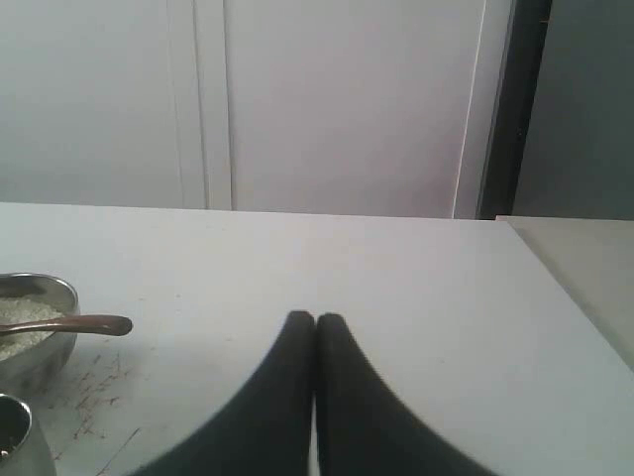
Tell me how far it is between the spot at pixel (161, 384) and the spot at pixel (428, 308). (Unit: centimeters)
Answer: 25
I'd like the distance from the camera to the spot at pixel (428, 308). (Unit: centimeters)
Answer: 48
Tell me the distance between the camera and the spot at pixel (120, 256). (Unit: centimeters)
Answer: 61
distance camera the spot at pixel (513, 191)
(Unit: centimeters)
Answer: 78
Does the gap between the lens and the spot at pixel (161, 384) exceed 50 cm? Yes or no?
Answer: no
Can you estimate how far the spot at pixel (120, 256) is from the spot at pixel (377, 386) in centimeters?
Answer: 58
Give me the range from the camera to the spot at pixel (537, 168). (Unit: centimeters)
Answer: 77
